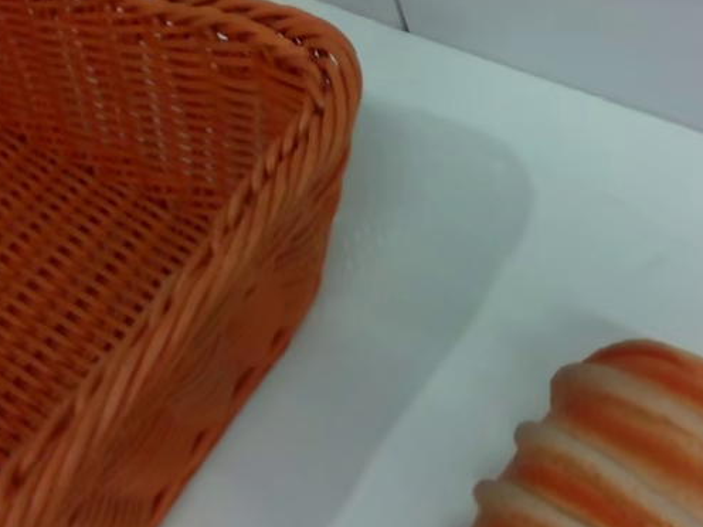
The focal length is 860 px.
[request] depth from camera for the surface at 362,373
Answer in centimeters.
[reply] Approximately 27.1 centimeters.
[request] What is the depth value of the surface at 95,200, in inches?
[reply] Approximately 13.2 inches.
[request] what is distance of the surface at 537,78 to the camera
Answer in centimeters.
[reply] Approximately 31.6 centimeters.
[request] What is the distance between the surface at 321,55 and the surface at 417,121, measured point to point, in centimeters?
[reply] Approximately 9.8 centimeters.
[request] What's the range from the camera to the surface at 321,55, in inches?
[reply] Approximately 9.0 inches.
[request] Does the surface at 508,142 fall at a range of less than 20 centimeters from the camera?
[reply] No.
